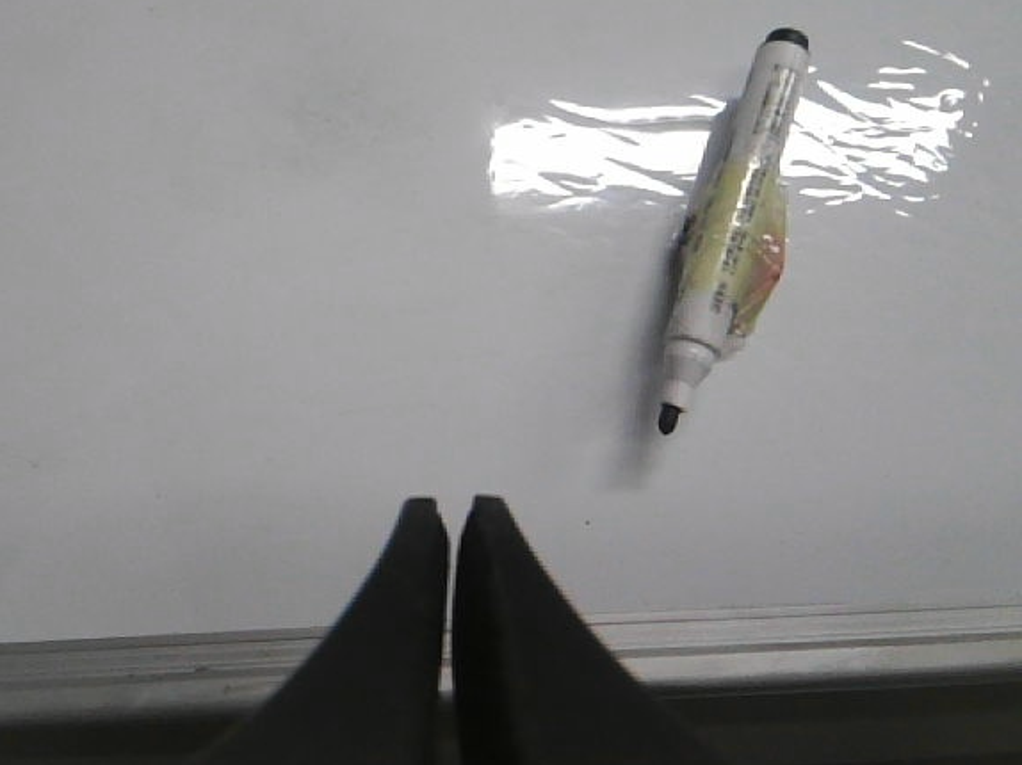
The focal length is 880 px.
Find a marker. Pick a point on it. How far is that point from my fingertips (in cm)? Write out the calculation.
Where the fingertips would meet: at (450, 561), depth ~ 11.6 cm
Marker: at (734, 235), depth ~ 24.1 cm
Forward = object depth - fingertip depth = 24.1 - 11.6 = 12.5 cm
Right of the fingertips ~ 7.7 cm
Down from the fingertips ~ -5.4 cm
Distance = sqrt(forward**2 + right**2 + down**2) = sqrt(12.5**2 + 7.7**2 + (-5.4)**2) = 15.6 cm
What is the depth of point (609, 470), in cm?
24.7
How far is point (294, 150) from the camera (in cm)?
27.5
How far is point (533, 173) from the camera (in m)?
0.27
